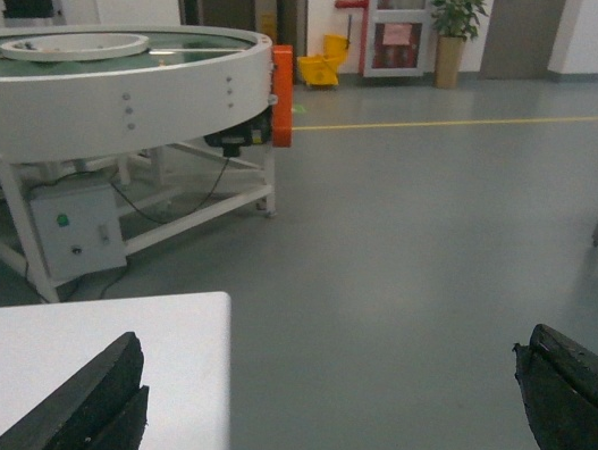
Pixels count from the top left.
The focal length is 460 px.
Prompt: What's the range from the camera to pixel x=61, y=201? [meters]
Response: about 1.473 meters

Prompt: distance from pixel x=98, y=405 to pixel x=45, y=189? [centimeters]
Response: about 162.1 centimeters

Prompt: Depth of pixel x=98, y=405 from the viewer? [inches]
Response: about 3.1 inches

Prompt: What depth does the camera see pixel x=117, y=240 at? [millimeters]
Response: about 1620 millimeters

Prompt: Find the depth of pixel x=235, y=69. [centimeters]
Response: about 166.6 centimeters

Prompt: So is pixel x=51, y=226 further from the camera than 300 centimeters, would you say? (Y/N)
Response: N

